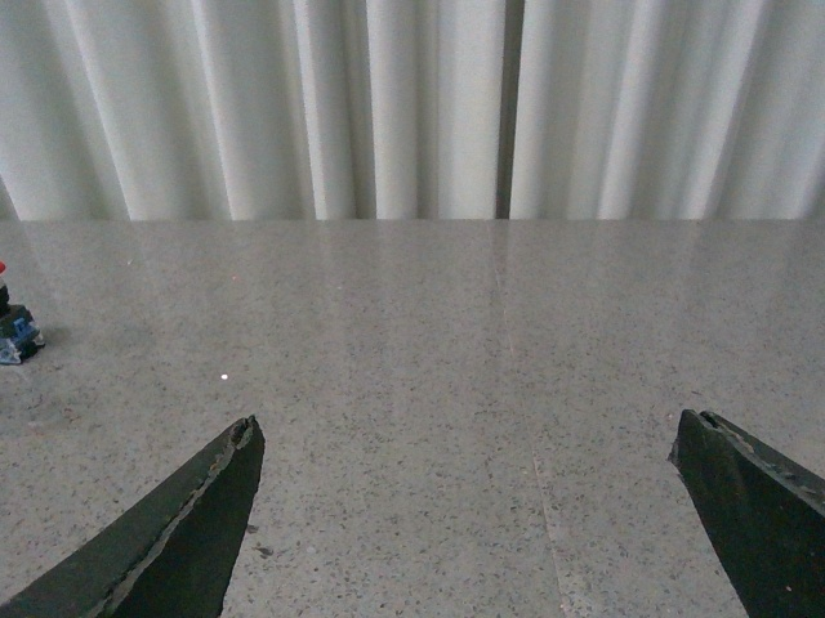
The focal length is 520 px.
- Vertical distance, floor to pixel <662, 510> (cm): 0.0
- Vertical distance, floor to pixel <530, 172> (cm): 5.6
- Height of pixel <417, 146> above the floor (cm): 8.4
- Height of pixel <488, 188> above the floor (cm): 3.5
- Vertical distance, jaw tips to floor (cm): 15.7
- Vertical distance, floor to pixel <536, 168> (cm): 6.1
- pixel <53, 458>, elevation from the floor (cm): 0.0
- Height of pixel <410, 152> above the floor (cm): 7.8
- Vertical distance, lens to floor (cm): 22.7
